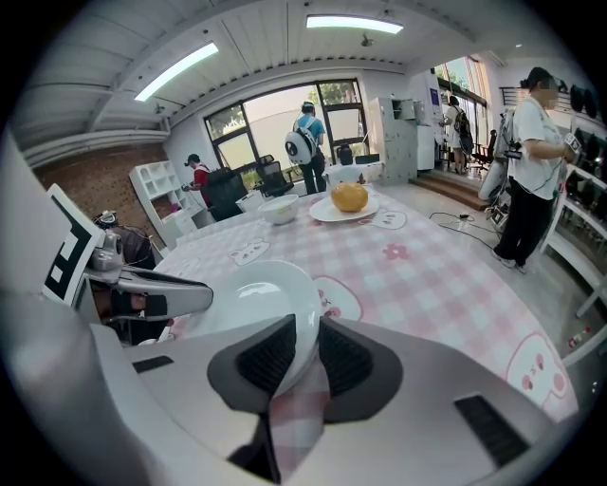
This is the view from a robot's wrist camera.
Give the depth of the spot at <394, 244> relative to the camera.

Roughly 18.4 centimeters.

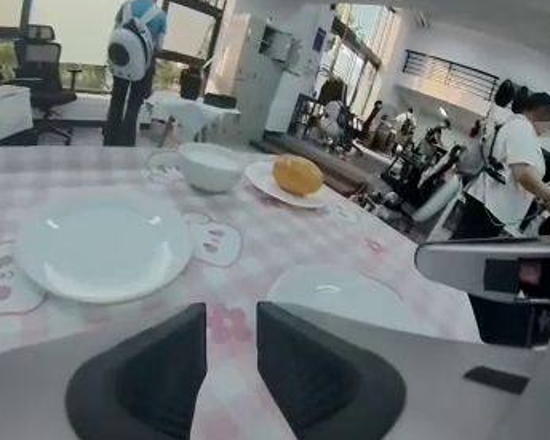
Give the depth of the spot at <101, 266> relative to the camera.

Roughly 15.9 centimeters.

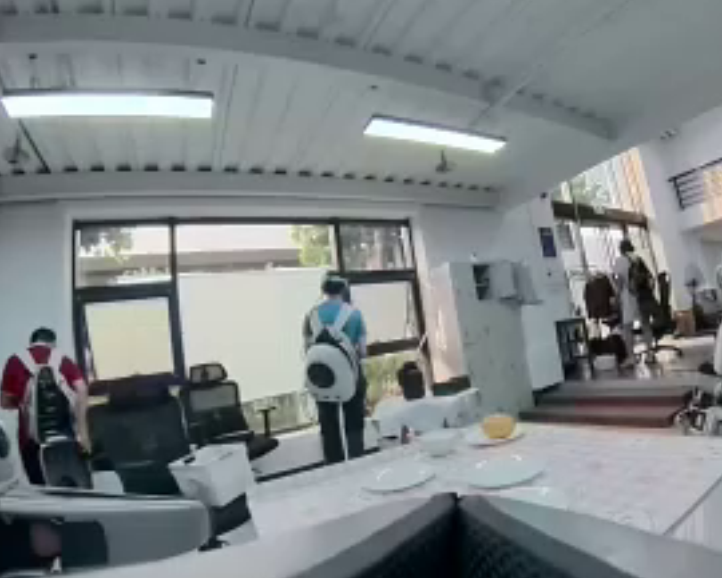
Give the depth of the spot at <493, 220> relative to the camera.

Roughly 514.4 centimeters.

